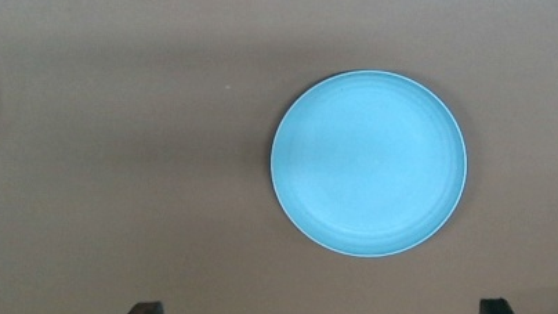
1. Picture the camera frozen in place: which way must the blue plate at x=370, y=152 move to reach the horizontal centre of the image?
left
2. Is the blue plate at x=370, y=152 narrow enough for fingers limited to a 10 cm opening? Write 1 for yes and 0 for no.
0
